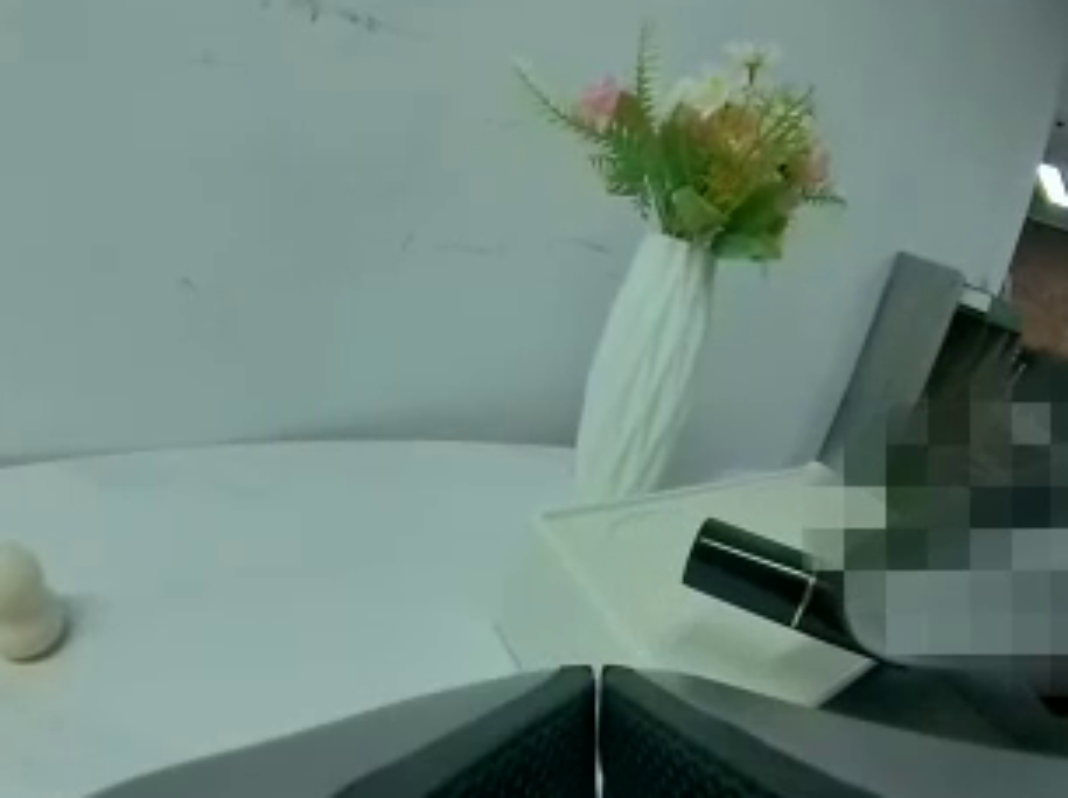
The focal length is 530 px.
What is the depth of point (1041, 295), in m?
4.150
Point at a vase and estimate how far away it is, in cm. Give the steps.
Location: (656, 334)
Endpoints: (597, 358), (691, 388)
Size in pixels = √((691 - 597)² + (388 - 358)²) = 99 px
Physical size ≈ 6.2 cm
Depth = focal length × physical size / size in pixels = 530 × 6.2 / 99 = 33.2 cm
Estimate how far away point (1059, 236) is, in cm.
395.0
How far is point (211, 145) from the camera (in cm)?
27.1
